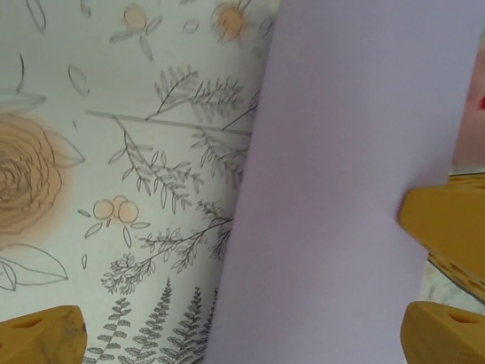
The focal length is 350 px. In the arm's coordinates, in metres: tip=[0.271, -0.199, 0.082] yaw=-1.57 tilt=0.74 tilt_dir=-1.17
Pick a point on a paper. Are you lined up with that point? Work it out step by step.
Paper: pixel (370, 66)
Spot straight below the gripper: (130, 250)
Offset right in the image ≈ 0.070 m
Offset up in the image ≈ 0.073 m
Image right, in the arm's axes = (cos(yaw), sin(yaw)) = (cos(-1.57), sin(-1.57)) = (0.001, -1.000)
Image up, in the arm's axes = (-sin(yaw), cos(yaw)) = (1.000, 0.001)
Move = offset right × image right + offset up × image up = 0.070 × (0.001, -1.000) + 0.073 × (1.000, 0.001) = (0.073, -0.070) m
Goal = tip + move = (0.271, -0.199) + (0.073, -0.070) = (0.344, -0.269) m
Distance to move = √(0.073² + (-0.070)²) = 0.101 m
Lined up (within 0.02 m)? 0.101 ≥ 0.02, so no
